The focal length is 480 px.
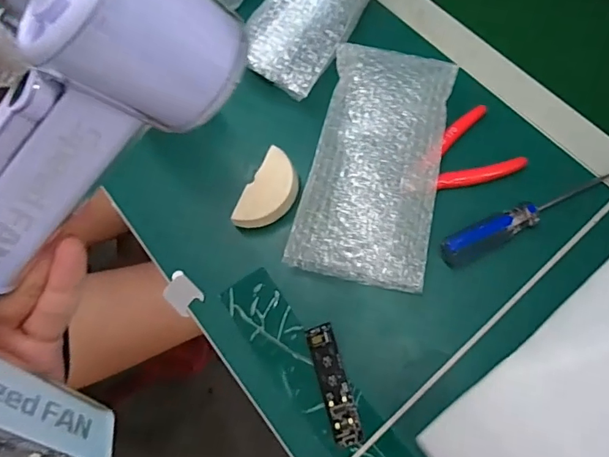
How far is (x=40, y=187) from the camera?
0.199 meters

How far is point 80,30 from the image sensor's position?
0.489ft

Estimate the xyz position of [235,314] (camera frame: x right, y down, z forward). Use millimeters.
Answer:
(-56, 72, 425)

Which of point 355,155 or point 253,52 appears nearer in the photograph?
point 355,155

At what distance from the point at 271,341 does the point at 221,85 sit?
271 millimetres

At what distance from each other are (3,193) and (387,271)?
0.266 m

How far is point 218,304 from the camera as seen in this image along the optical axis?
1.418 feet

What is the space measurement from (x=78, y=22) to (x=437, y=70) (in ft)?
1.128

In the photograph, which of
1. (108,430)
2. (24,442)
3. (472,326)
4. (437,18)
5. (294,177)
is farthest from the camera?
(437,18)

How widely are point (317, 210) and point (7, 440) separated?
0.253m

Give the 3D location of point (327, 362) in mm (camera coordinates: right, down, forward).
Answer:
(21, 105, 388)

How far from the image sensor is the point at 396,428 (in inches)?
14.58

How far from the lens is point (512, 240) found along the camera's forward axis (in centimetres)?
39.6

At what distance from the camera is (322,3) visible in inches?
18.14

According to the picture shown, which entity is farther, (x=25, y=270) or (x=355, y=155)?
(x=355, y=155)

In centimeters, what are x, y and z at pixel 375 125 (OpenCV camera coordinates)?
(6.2, -9.0, 40.3)

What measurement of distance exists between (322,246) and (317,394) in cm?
11.6

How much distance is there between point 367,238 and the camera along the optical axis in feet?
1.272

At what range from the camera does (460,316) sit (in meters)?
0.383

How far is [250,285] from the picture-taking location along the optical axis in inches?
16.88

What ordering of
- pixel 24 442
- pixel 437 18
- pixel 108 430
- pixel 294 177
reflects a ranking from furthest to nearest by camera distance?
1. pixel 437 18
2. pixel 294 177
3. pixel 108 430
4. pixel 24 442

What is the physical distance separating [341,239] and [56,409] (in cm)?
22.1
